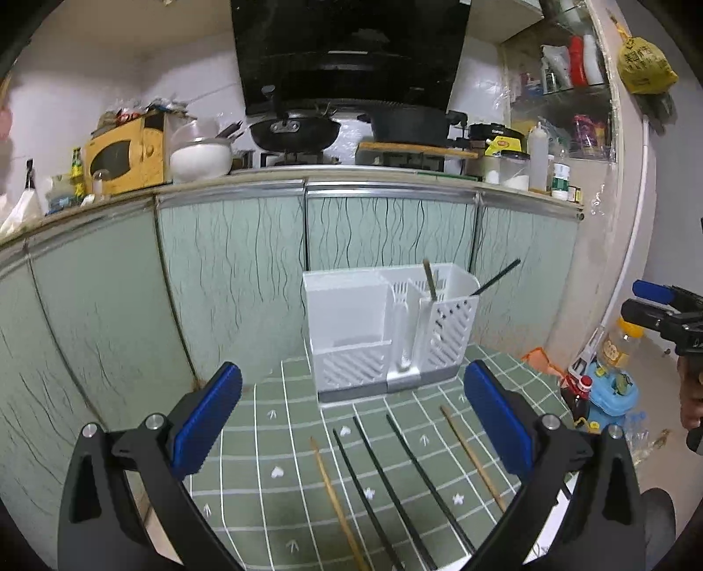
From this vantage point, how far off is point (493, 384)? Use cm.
8.5 centimeters.
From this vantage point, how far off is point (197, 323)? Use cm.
75.8 centimeters.
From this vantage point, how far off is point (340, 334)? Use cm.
34.7 centimeters.
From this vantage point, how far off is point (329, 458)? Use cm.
29.0 centimeters.
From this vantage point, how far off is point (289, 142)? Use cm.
75.2 centimeters.
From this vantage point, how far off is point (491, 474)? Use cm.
25.1 centimeters.
